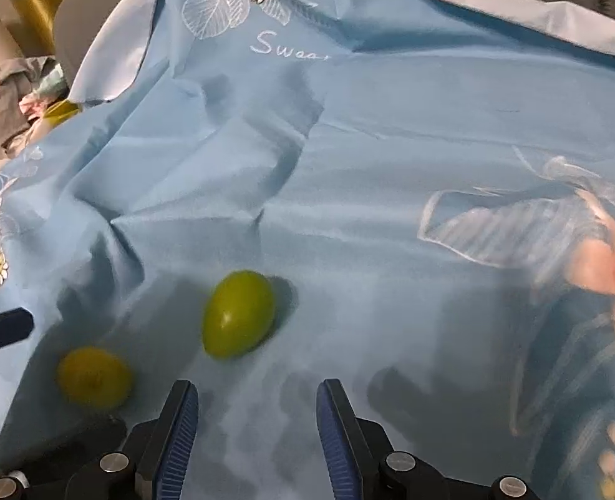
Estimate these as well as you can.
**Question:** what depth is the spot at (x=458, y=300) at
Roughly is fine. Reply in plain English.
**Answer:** Roughly 7 in from the viewpoint.

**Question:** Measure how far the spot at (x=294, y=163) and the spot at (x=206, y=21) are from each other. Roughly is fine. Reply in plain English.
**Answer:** Somewhere around 10 in.

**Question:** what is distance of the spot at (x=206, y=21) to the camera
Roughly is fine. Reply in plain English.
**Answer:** Somewhere near 15 in.

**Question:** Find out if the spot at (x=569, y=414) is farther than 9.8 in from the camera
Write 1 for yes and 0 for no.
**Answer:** 0

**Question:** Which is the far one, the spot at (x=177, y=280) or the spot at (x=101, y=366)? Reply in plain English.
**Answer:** The spot at (x=177, y=280) is the more distant one.

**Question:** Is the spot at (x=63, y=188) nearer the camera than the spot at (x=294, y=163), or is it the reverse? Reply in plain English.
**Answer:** Closer: the spot at (x=294, y=163)

